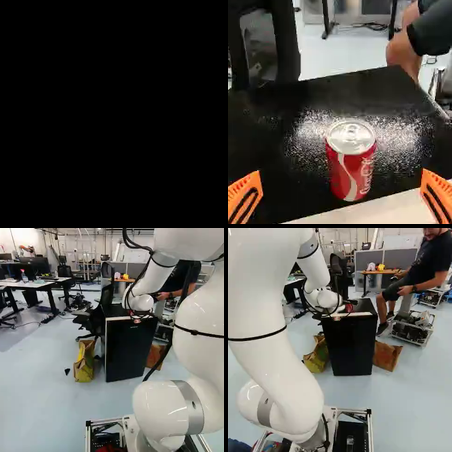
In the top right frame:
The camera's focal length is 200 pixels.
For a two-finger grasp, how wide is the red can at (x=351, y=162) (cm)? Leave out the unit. 5.0
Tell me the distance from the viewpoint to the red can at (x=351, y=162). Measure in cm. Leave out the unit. 21.4
